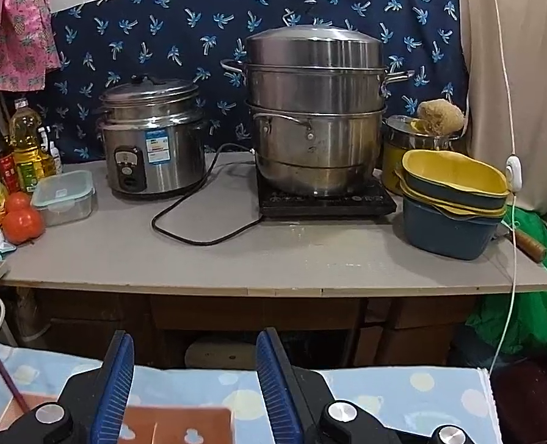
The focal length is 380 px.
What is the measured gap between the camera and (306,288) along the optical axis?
1.893 feet

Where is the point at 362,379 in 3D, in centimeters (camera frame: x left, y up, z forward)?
(-12.2, -19.6, 44.9)

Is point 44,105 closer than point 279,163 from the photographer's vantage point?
No

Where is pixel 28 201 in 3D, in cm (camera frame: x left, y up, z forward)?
(55.2, 5.6, 73.2)

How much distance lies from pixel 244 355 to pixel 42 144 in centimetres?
81.1

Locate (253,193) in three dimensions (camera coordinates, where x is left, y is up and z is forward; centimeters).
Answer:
(4.7, 6.8, 89.2)

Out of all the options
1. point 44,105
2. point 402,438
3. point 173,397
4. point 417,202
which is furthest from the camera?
point 44,105

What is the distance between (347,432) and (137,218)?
2.543ft

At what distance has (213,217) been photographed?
778 millimetres

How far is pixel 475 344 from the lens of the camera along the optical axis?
78.0 cm

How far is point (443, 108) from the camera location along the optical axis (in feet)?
2.539

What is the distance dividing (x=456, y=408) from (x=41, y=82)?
1.176 m

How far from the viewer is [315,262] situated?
640 millimetres

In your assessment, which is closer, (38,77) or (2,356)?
(2,356)

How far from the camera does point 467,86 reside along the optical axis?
2.886 feet

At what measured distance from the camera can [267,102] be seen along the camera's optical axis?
696mm

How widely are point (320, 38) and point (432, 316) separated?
597 millimetres

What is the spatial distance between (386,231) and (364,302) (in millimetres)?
150

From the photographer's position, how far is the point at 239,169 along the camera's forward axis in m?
1.035

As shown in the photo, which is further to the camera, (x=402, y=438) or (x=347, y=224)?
(x=347, y=224)

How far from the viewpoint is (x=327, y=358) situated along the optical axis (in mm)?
977

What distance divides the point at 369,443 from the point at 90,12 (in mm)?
1156

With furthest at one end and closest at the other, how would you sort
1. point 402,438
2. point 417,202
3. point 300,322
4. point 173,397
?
point 300,322 → point 417,202 → point 173,397 → point 402,438
